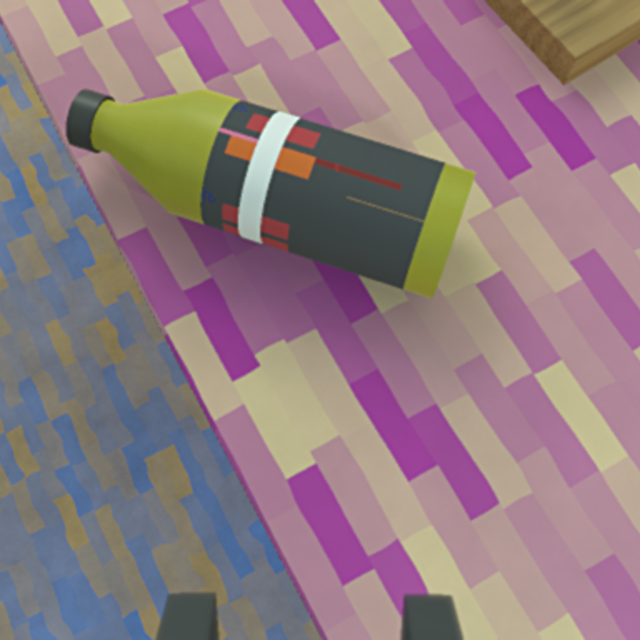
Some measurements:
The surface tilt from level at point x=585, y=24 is 0 degrees.
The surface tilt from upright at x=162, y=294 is 90 degrees.
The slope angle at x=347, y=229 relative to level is 49 degrees.
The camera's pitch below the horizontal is 69 degrees.
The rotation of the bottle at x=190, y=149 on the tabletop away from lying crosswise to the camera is 19 degrees.
